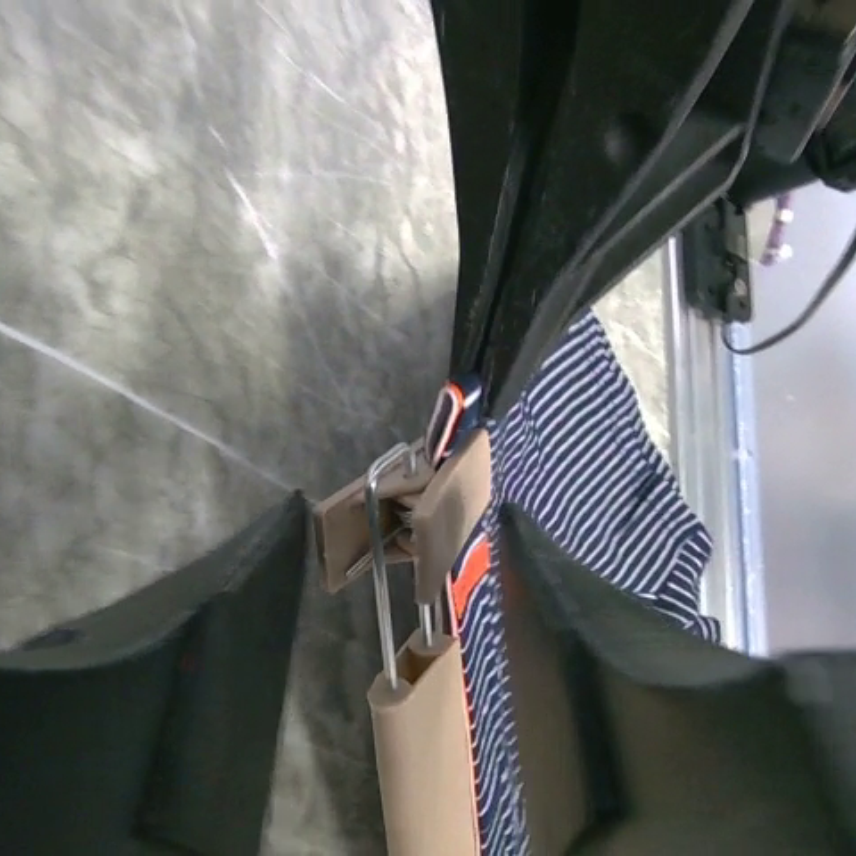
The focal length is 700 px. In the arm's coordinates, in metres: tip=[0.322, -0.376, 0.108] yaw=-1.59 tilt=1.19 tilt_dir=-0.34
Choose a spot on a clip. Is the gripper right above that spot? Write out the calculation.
Clip: at (398, 518)
Spot straight below the gripper: (369, 518)
Offset right in the image: about 0.007 m
Offset up in the image: about 0.000 m
Image right, in the arm's axes = (cos(yaw), sin(yaw)) = (cos(-1.59), sin(-1.59)) = (-0.019, -1.000)
Image up, in the arm's axes = (-sin(yaw), cos(yaw)) = (1.000, -0.019)
Move = offset right * image right + offset up * image up = 0.007 * (-0.019, -1.000) + 0.000 * (1.000, -0.019) = (0.000, -0.007) m
New position = tip + move = (0.322, -0.376) + (0.000, -0.007) = (0.322, -0.383) m
Length of the move = sqrt(0.000^2 + (-0.007)^2) = 0.007 m
Lined up (within 0.02 m)? 0.007 < 0.02, so yes
